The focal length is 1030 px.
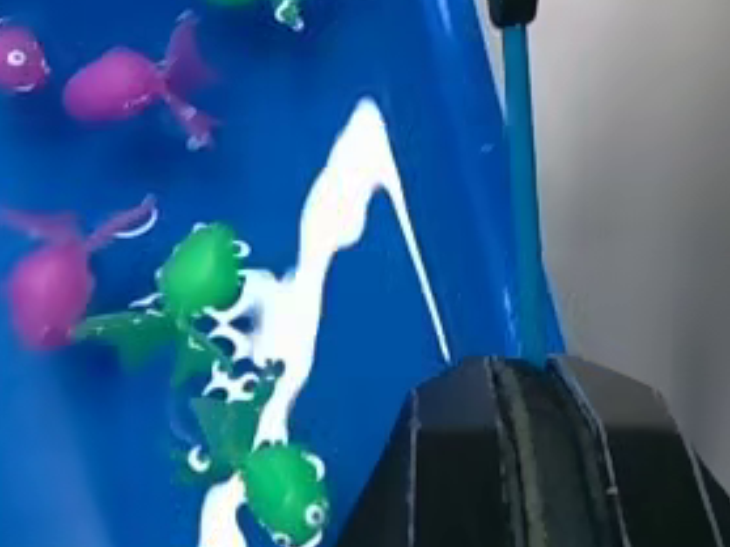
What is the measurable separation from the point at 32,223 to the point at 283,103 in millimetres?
63

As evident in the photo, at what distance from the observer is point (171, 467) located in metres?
0.22

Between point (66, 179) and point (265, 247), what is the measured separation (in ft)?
0.17

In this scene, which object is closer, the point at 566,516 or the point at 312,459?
the point at 566,516

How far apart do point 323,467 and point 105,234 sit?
0.07 meters

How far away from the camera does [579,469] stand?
6.9cm

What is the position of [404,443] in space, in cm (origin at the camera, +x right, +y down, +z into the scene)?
(0.3, 1.2, 7.2)

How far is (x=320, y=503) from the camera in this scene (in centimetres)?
20.5

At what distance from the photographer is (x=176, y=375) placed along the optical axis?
0.738 ft

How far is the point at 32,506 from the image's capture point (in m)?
0.22

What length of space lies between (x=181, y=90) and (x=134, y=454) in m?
0.09

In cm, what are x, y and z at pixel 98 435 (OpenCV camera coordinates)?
(-5.6, 3.5, 22.3)

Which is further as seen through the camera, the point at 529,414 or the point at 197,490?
the point at 197,490

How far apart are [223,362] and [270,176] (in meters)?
0.04

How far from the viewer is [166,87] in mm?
251

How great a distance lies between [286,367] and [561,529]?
0.16 metres

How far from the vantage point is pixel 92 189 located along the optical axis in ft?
0.81

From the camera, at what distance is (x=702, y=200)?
26.1cm

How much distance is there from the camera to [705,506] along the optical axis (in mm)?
65

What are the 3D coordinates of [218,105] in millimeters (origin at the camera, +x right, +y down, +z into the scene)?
(-34, -39, 250)
